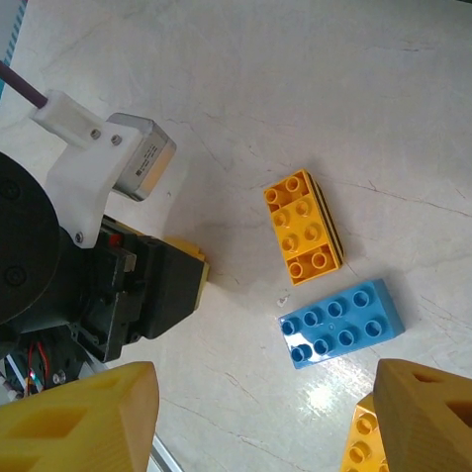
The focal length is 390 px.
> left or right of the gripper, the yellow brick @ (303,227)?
right
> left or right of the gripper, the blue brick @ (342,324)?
right
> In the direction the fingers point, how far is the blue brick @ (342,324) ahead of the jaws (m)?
0.102 meters
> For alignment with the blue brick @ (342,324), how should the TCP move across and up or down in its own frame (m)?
right by 0.044 meters / down by 0.065 meters
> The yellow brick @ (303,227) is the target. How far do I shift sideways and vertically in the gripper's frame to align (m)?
right by 0.024 meters / down by 0.024 meters
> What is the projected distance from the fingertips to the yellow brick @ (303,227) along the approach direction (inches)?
5.5 inches
